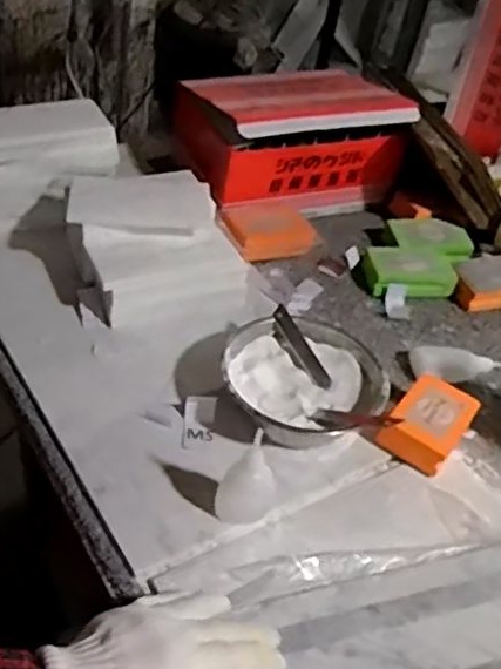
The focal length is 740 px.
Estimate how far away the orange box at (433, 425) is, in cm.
67.3
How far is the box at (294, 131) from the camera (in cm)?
95.5
